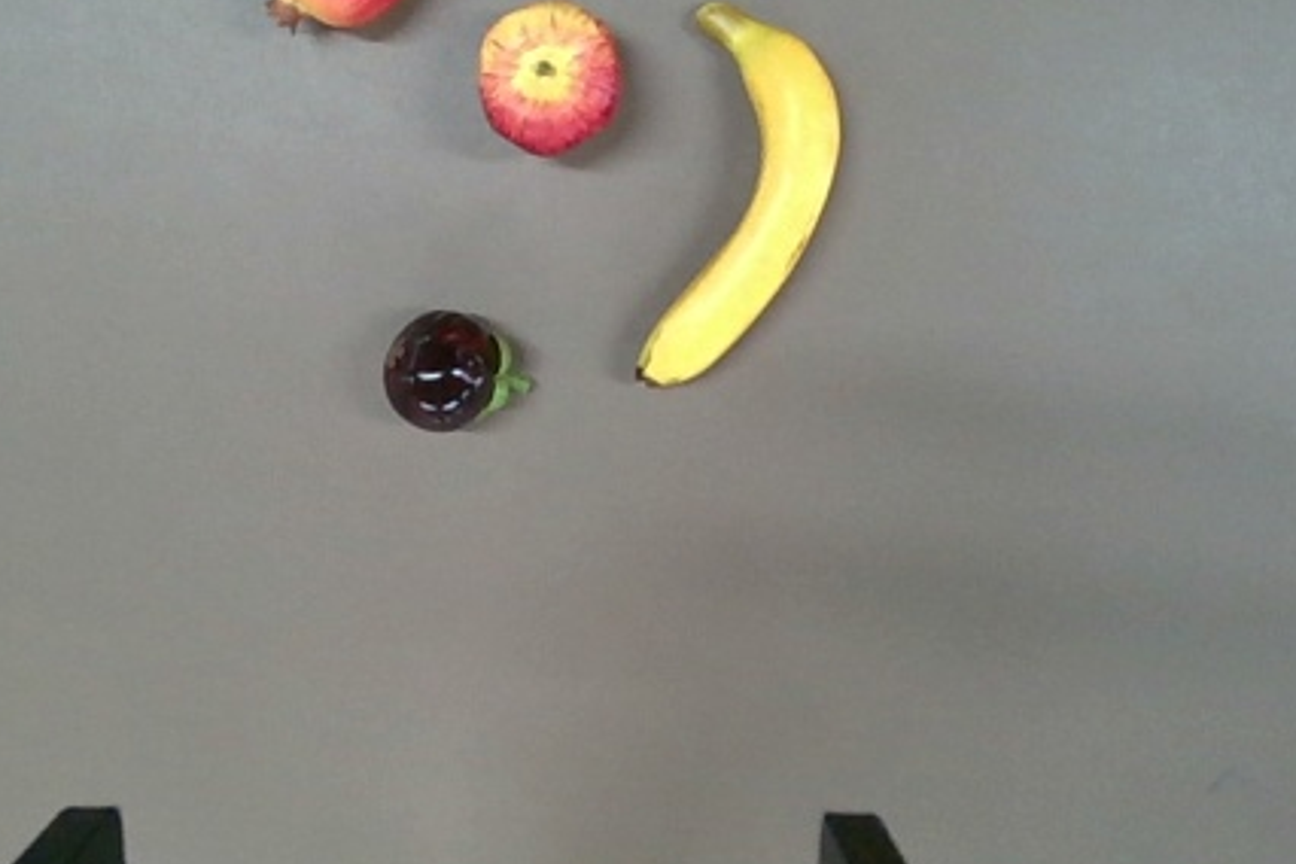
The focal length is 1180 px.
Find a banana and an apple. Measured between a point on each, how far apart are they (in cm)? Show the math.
Banana: at (756, 205), depth ~ 58.1 cm
Apple: at (552, 80), depth ~ 54.7 cm
Offset across the image ~ 11.3 cm
Depth offset = 58.1 - 54.7 = 3.4 cm
Straight-line distance = sqrt(offset across the image**2 + depth offset**2) = sqrt(11.3**2 + 3.4**2) = 11.8 cm
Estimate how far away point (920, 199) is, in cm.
60.4
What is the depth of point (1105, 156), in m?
0.592
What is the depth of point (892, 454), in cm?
63.2
